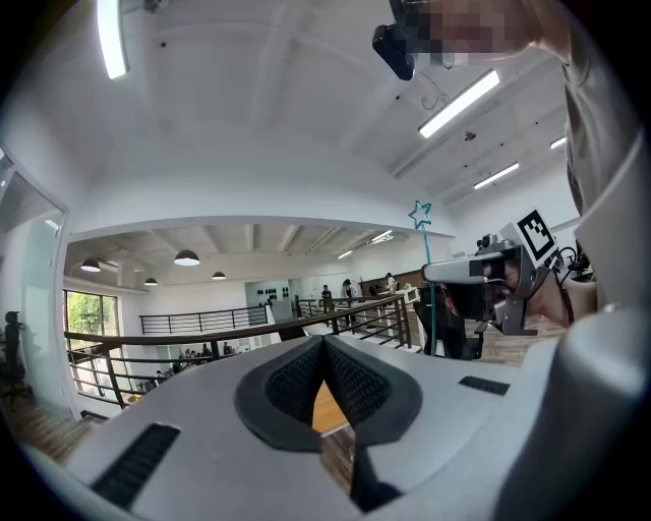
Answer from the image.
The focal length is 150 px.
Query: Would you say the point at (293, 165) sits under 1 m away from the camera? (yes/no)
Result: No.
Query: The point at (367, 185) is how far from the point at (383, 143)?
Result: I'd say 0.93 m.
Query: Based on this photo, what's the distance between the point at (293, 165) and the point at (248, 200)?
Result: Close to 0.85 m.
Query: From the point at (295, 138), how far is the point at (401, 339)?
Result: Looks like 3.53 m.
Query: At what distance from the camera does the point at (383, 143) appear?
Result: Maybe 2.30 m.
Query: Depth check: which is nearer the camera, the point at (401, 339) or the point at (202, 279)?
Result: Closer: the point at (401, 339)
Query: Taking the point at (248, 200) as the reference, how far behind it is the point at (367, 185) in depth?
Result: Around 0.91 m, I think.
